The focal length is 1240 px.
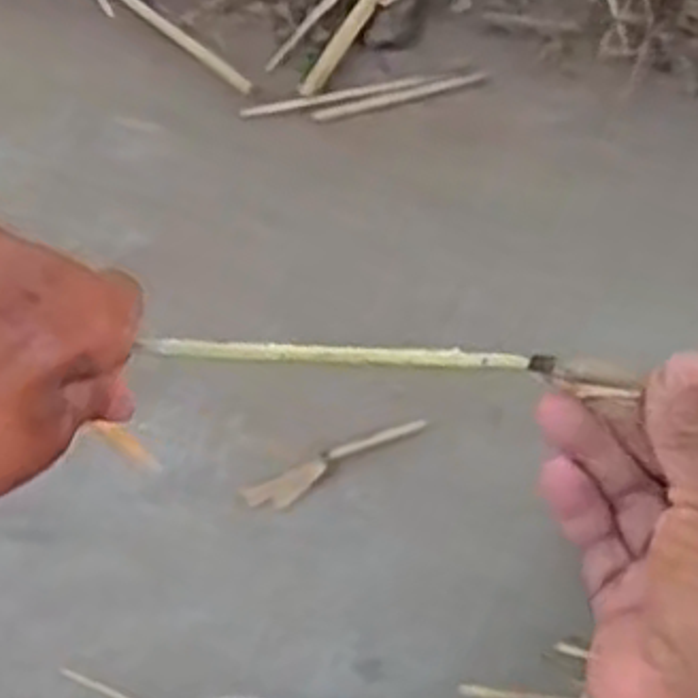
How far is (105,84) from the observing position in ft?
3.120

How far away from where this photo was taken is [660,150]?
97.3 centimetres

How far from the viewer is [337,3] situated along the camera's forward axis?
3.302ft

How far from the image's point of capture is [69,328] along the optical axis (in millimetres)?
366

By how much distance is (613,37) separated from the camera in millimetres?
995

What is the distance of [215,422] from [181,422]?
2.5 centimetres

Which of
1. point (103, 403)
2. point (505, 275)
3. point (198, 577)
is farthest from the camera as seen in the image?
point (505, 275)

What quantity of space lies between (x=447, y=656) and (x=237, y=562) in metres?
0.154

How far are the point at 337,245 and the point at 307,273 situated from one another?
31 mm

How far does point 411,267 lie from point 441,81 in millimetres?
160

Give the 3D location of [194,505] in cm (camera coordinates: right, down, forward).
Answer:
(-10.8, 10.9, 85.4)

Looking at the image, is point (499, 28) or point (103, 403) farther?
point (499, 28)

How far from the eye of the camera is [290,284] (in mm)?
923

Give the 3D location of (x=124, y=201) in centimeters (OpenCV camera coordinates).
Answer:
(-16.7, -10.9, 92.1)

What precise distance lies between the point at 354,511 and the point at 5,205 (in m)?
0.340

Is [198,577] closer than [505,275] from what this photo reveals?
Yes

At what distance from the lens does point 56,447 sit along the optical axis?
0.387 metres

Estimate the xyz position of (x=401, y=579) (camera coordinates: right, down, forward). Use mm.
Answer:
(35, 156, 833)

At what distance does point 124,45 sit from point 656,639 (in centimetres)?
74.1

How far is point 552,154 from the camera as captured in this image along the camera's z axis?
37.48 inches

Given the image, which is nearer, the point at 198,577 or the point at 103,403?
the point at 103,403

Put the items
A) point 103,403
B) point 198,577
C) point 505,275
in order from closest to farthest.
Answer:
1. point 103,403
2. point 198,577
3. point 505,275

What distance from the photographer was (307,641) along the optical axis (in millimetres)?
820
